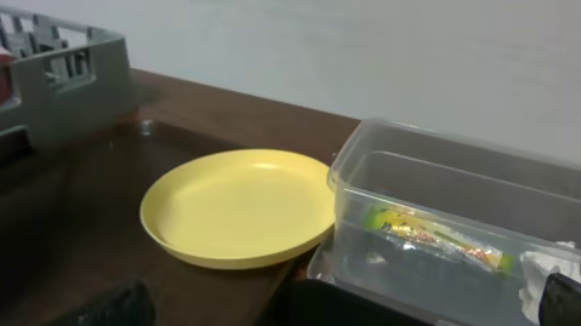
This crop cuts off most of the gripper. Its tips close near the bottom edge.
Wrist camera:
How much do the fingers need to go left or right to get in line with the yellow plate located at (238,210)?
Left by 3.9 in.
how much further does the gripper need to advance to be level with the yellow plate
About 10.3 in.
